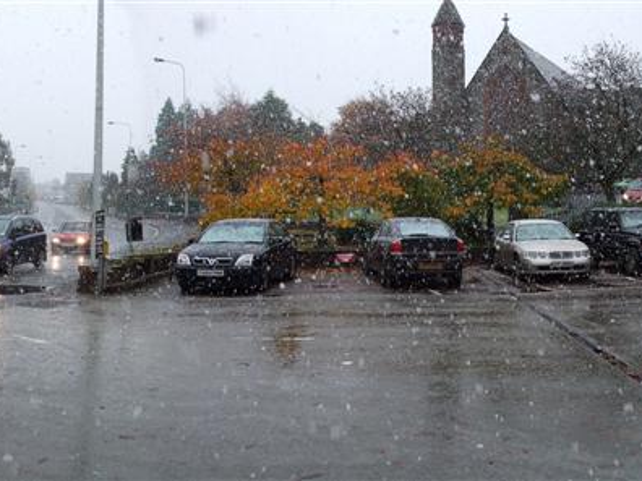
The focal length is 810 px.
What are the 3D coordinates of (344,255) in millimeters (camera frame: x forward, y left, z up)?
(22707, -642, -406)

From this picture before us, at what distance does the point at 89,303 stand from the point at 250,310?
295 centimetres

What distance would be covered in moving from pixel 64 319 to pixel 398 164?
1462 cm

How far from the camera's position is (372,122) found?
192ft

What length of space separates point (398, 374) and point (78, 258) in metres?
22.2

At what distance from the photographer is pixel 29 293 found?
15.6 metres

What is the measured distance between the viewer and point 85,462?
524cm

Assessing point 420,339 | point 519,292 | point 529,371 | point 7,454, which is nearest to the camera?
point 7,454

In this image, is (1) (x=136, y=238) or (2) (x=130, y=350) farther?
(1) (x=136, y=238)

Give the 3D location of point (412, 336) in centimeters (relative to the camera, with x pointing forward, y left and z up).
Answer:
(1045, -116, -122)

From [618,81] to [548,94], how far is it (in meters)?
5.74

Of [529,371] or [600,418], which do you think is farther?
[529,371]

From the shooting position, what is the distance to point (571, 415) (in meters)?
6.61

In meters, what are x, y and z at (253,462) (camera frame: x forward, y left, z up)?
(5.30, 0.44, -1.46)

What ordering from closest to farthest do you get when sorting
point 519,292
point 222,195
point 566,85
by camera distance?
point 519,292 < point 222,195 < point 566,85

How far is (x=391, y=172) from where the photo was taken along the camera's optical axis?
23928 millimetres

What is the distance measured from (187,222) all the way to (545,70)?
1157 inches

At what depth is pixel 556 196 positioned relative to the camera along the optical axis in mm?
26186

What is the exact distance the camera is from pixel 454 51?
2699 inches

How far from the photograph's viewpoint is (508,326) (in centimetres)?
1133

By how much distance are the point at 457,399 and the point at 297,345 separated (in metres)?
2.99

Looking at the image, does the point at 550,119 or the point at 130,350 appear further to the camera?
the point at 550,119

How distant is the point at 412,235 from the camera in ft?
55.9
